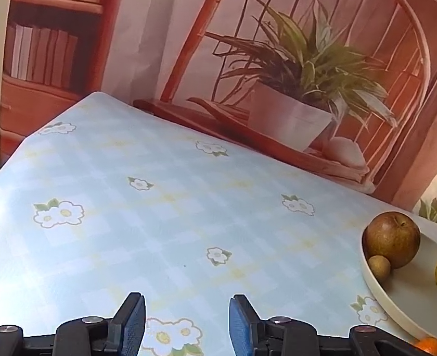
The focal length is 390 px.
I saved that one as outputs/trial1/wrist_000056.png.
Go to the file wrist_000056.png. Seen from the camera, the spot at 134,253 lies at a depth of 314 millimetres.
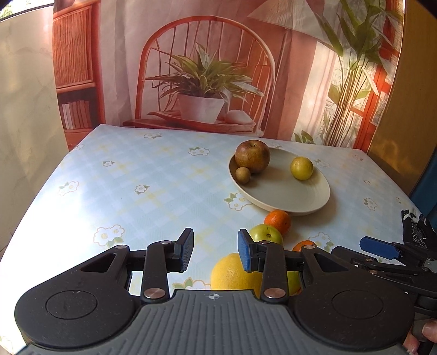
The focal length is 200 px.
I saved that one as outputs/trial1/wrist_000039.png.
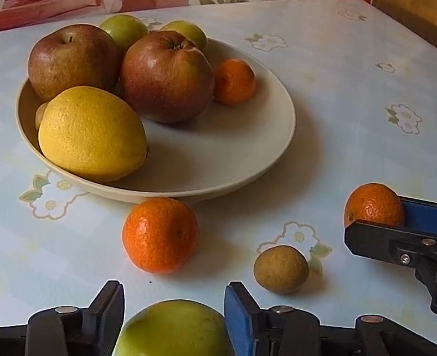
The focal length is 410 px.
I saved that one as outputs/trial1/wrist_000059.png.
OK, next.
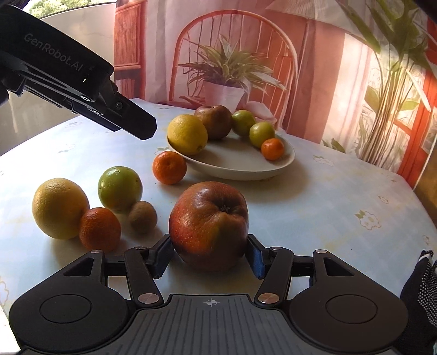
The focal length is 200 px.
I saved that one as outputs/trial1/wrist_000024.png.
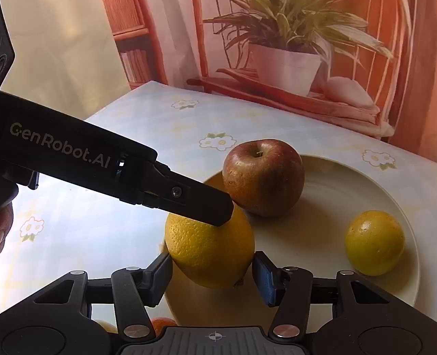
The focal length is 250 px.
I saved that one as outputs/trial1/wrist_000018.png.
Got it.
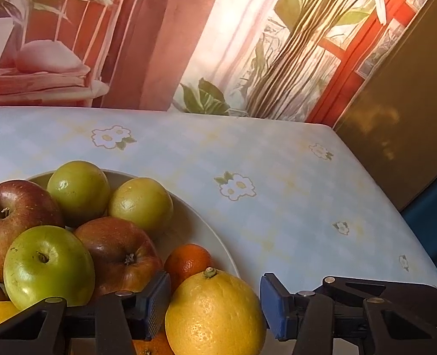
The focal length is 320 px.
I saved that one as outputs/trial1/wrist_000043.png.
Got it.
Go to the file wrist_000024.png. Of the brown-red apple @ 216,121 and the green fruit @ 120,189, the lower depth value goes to the green fruit.
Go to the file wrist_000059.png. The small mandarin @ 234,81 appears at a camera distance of 304 millimetres.
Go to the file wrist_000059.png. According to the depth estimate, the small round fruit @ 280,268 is 203 millimetres from the camera.
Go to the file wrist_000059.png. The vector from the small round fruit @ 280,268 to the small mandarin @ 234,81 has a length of 156 millimetres.
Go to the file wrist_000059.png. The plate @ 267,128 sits 295 millimetres from the camera.
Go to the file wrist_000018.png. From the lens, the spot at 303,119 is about 346 millimetres away.
